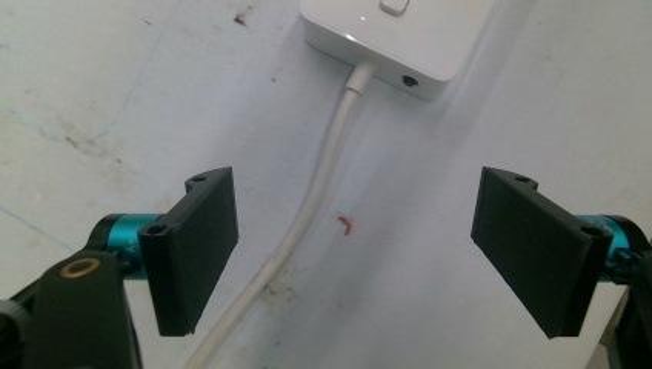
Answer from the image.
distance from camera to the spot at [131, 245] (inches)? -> Approx. 3.1 in.
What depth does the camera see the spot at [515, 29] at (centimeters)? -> Approx. 18.8 cm.
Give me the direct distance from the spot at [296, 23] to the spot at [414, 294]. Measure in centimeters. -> Approx. 17.0 cm.
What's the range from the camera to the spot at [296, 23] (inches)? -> Approx. 7.8 in.
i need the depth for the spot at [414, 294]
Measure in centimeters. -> Approx. 18.3 cm.
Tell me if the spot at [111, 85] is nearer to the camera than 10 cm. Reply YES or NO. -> NO.
